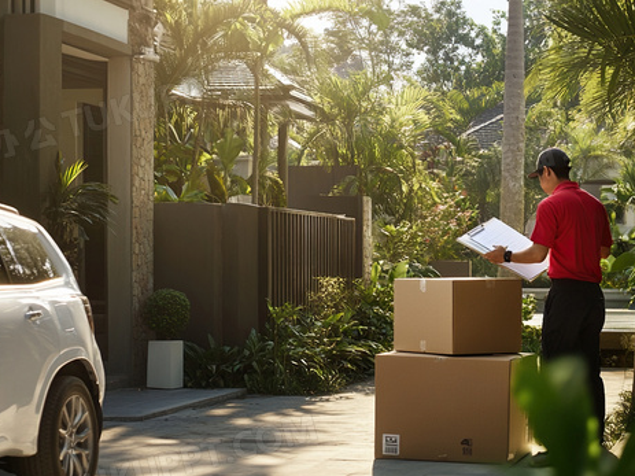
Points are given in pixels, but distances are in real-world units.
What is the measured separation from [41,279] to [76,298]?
34 centimetres

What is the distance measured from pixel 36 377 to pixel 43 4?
22.0 feet

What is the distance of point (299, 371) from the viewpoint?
13417mm

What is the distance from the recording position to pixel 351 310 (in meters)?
15.4

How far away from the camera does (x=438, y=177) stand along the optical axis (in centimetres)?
2725

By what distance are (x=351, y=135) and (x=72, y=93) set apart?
8.50 m

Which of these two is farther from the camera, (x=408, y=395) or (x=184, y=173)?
(x=184, y=173)

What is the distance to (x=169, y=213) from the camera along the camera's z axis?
14.3 m

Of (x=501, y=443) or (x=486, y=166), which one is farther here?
(x=486, y=166)

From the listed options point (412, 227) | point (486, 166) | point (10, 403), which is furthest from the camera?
point (486, 166)

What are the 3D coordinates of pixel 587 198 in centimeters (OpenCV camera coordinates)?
(179, -26, 765)

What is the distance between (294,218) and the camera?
1516cm

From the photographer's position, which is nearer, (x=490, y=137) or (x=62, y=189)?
(x=62, y=189)

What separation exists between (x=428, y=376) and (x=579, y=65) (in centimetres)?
524

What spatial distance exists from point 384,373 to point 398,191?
15753mm

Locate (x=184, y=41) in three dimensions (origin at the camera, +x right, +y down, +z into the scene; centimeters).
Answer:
(-199, -294, 1762)

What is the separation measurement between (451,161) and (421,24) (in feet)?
83.8

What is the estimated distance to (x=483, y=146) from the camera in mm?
42613

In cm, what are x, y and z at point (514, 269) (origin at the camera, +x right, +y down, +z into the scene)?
(133, 21, 779)

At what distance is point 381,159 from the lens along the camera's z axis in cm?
2353

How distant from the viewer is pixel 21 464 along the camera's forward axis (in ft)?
21.4

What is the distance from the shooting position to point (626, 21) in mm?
10219

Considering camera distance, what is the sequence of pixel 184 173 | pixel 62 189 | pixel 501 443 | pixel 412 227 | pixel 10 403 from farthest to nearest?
pixel 412 227
pixel 184 173
pixel 62 189
pixel 501 443
pixel 10 403
